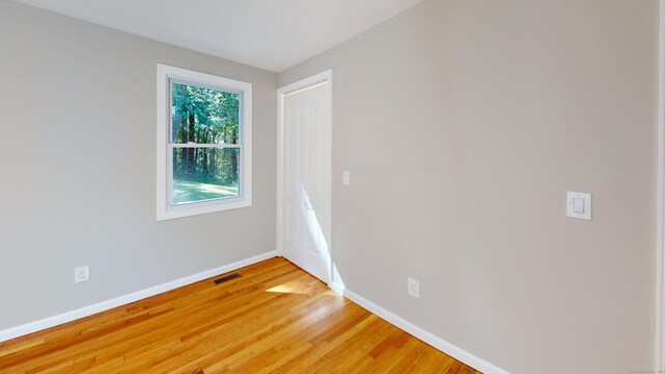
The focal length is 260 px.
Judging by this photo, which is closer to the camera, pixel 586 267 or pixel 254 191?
pixel 586 267

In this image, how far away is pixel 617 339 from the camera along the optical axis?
1.18 meters

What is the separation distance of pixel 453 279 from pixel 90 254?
2898 millimetres

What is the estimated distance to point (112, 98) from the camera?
2245 millimetres

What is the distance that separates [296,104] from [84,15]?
186 centimetres

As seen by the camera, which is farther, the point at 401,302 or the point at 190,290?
the point at 190,290

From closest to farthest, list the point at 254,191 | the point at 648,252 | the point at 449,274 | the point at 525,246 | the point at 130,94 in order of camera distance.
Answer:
the point at 648,252 → the point at 525,246 → the point at 449,274 → the point at 130,94 → the point at 254,191

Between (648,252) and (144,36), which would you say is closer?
(648,252)

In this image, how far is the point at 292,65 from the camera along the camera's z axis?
3028 millimetres

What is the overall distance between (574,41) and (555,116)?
0.35m

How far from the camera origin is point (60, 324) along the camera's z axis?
2100mm

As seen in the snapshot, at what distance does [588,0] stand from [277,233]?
3.31 metres

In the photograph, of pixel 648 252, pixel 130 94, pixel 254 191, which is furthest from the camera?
pixel 254 191

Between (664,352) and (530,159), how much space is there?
93cm

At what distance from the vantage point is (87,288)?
222 centimetres

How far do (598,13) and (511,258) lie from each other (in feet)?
4.08

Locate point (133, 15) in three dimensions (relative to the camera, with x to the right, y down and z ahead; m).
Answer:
(-1.53, -1.33, 2.02)

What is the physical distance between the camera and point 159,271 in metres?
2.60

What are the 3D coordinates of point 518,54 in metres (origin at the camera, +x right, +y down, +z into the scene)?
(1.00, -0.71, 1.41)

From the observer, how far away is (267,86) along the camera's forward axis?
10.6ft

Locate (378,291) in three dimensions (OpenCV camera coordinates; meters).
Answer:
(0.40, 0.89, 2.25)

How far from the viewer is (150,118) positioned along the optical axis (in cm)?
245

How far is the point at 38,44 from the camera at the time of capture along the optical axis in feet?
6.34
